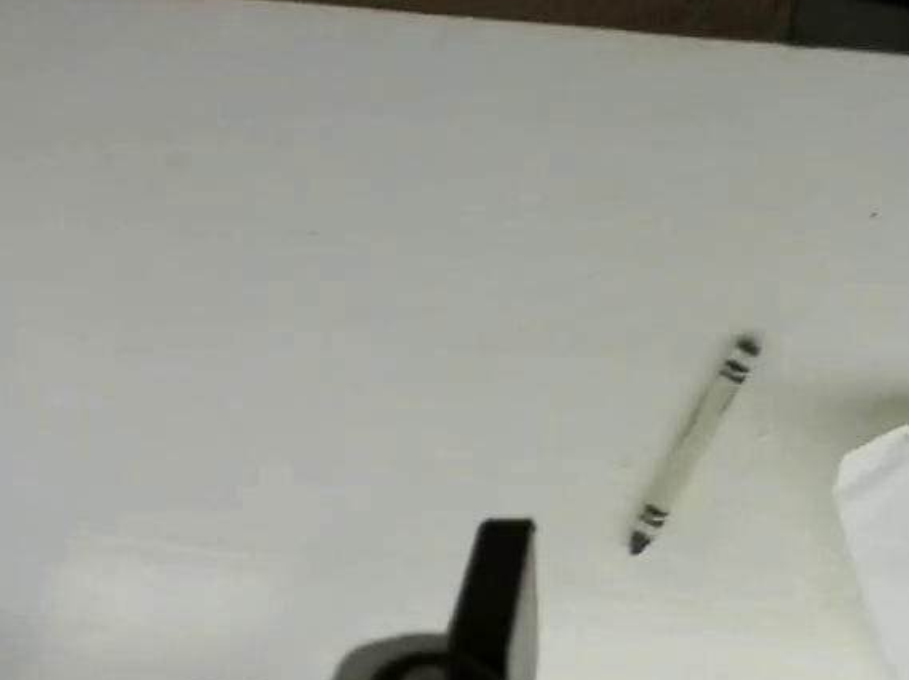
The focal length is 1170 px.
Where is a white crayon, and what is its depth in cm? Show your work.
Position in the image: (689, 449)
Endpoints: (630, 550), (753, 334)
Span in the image = sqrt((753 - 630)^2 + (550 - 334)^2) = 249 px
Physical span ≈ 9.3 cm
Depth = focal length * physical span / span in the image = 1170 * 9.3 / 249 = 43.7 cm
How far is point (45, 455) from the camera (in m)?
0.457
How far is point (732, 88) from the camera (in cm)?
42.4
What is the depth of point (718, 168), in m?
0.427
